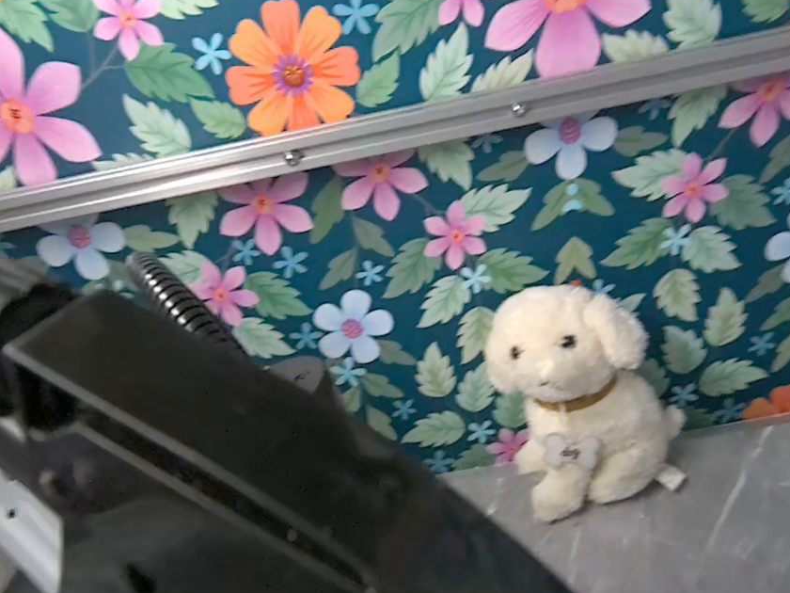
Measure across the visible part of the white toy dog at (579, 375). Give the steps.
Real size ≈ 22.0 cm
Edges: (553, 286), (617, 500)
Apparent size = √((617 - 553)² + (500 - 286)²) = 223 px
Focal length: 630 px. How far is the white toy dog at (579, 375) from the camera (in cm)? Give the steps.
Depth = focal length × real size / apparent size = 630 × 22.0 / 223 = 62.2 cm
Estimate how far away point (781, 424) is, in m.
0.71
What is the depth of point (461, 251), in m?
0.66
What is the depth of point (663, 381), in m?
0.75
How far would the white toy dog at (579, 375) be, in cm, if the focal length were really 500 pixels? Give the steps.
Depth = focal length × real size / apparent size = 500 × 22.0 / 223 = 49.3 cm
